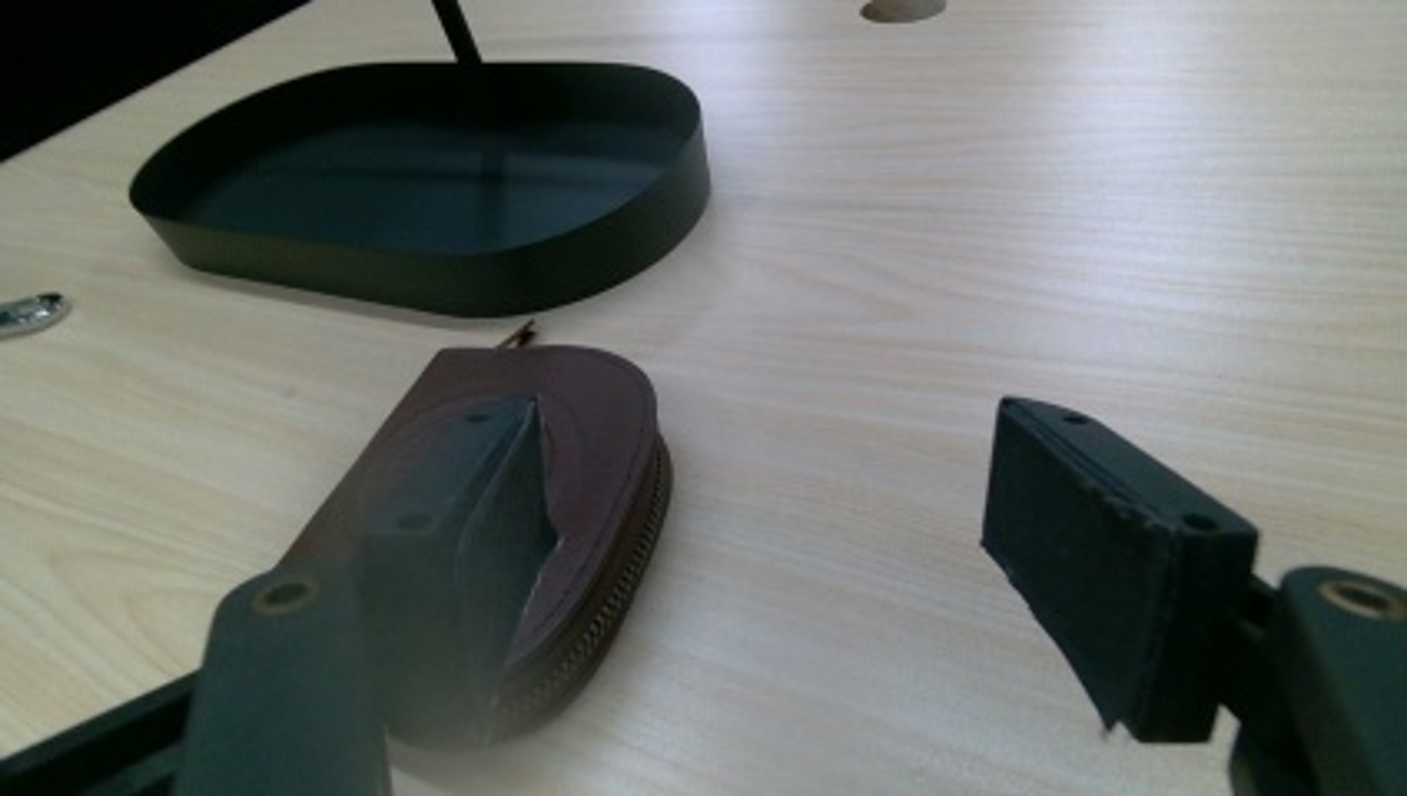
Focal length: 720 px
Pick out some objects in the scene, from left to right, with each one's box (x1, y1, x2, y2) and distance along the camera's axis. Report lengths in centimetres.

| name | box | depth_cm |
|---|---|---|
| black oval tray | [129, 63, 710, 318] | 34.2 |
| brown leather zipper case | [279, 345, 670, 740] | 18.2 |

